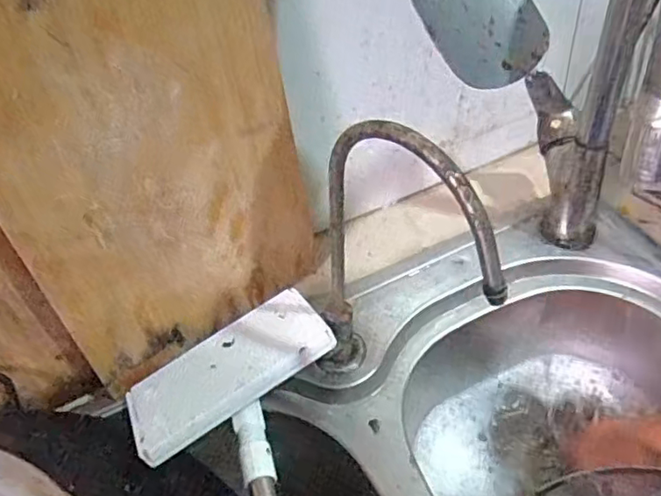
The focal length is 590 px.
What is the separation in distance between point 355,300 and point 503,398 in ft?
0.633

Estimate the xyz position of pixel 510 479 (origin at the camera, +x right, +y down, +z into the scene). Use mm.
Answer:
(165, 213, 539)

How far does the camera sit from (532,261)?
1.784 ft

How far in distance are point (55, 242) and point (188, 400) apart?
0.485 ft

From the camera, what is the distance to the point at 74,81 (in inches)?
13.70

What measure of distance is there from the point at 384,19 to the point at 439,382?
0.345 meters

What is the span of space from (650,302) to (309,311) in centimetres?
29.8

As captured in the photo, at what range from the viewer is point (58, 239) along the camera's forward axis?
386mm

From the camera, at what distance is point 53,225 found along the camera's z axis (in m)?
0.379

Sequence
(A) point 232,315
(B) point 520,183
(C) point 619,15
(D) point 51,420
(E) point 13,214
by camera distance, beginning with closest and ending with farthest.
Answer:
(E) point 13,214, (C) point 619,15, (D) point 51,420, (A) point 232,315, (B) point 520,183

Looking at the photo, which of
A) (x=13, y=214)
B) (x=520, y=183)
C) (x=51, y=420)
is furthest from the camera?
(x=520, y=183)

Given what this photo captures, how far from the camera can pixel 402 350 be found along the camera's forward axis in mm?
503

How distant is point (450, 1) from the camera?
12.53 inches

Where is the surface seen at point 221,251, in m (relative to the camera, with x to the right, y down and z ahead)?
(-0.089, 0.003, 0.482)

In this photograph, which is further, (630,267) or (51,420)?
(630,267)

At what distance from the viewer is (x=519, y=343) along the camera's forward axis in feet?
1.963

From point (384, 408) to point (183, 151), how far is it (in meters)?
0.254

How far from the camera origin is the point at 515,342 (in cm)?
59.8

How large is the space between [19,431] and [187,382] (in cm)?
13.2

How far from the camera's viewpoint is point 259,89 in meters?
0.436

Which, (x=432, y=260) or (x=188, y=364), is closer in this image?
(x=188, y=364)

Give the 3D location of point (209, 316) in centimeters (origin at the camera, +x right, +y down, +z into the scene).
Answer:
(-10.5, 6.0, 50.9)

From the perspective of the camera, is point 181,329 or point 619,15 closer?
point 619,15
